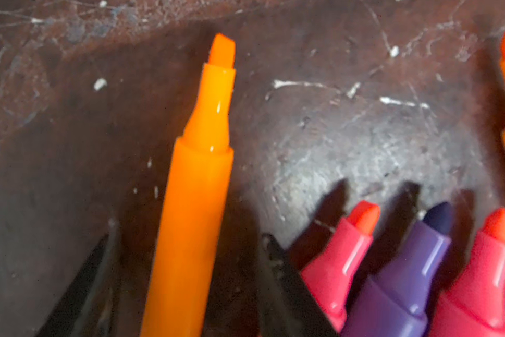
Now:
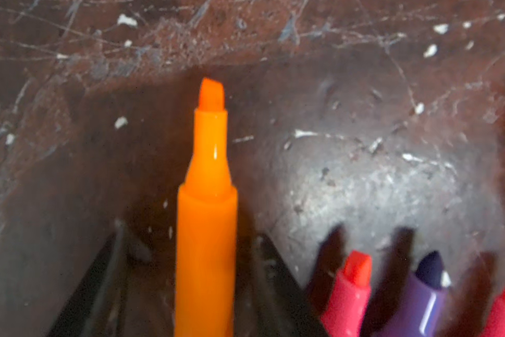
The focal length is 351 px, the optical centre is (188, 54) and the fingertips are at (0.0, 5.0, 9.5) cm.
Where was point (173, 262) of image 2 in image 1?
[161, 221]
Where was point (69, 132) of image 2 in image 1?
[48, 97]
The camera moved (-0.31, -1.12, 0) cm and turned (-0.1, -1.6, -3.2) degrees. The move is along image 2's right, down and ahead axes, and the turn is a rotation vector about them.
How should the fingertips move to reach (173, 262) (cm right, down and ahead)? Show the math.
In image 1: (161, 221)
Lens distortion: small, but non-square pixels can throw off triangulation
Estimated depth ~ 9.8 cm
Right of the camera ~ -0.4 cm
Down from the camera ~ 5.4 cm
Offset = (right, down, depth) - fingertips = (-0.4, 5.4, 9.8) - (0.0, 5.0, 9.5) = (-0.4, 0.4, 0.3) cm
Would closing now pinch that exact spot? yes
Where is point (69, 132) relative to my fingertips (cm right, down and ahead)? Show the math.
In image 1: (48, 97)
Lens distortion: small
Corrected for the turn = (48, 97) rotated by (0.1, 1.6, 3.2) degrees = (57, 88)
Shift in y = 88 - 132 = -44 px
Pixels from centre = 88 - 54 = 34 px
Depth = (focal length * move down - pixels from centre * move ahead) / shift = (351 * (-1.12) - 34 * 0) / (-44) = (-393.12 - 0) / (-44) = -393.12 / (-44) = 8.9 cm
Right of the camera = (x - centre x) * depth / focal length = (69 - 188) * 8.9 / 351 = -3.0 cm
Down from the camera = (y - centre y) * depth / focal length = (132 - 54) * 8.9 / 351 = 2.0 cm
Offset = (right, down, depth) - fingertips = (-3.0, 2.0, 8.9) - (0.0, 5.0, 9.5) = (-3.0, -3.0, -0.6) cm
Would closing now pinch that exact spot? no
